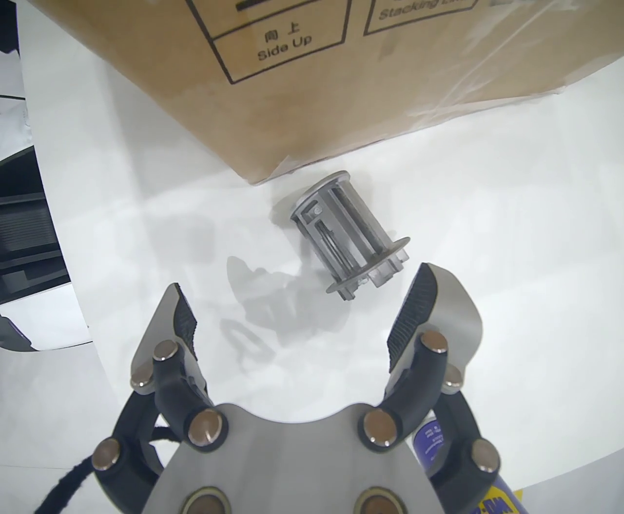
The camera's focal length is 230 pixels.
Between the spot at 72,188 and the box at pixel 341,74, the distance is 22.3 cm.
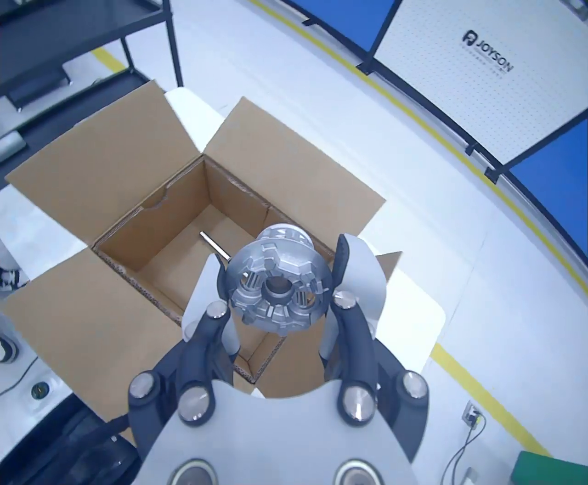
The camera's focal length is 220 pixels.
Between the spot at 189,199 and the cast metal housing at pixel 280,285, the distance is 38.0 cm.
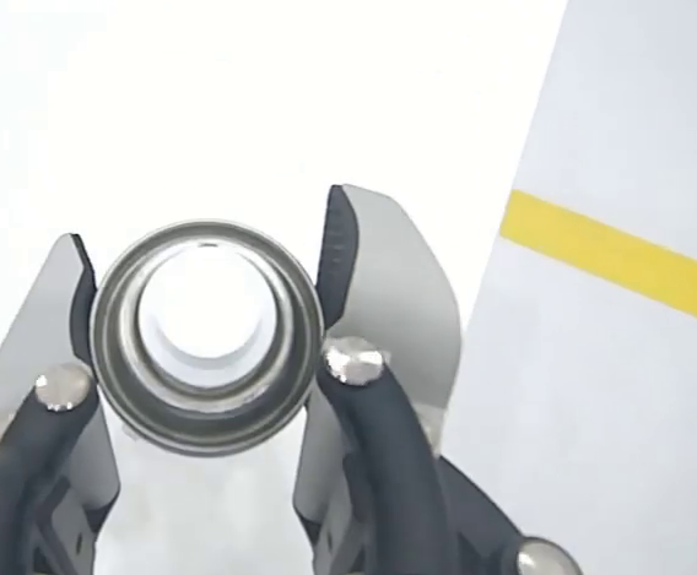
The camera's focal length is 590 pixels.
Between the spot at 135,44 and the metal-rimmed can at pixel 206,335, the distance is 23.2 cm.
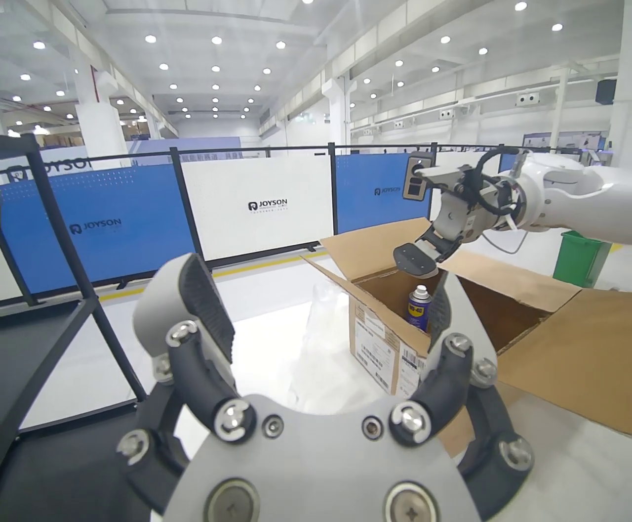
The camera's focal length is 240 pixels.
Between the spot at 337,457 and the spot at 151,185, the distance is 261.7 cm.
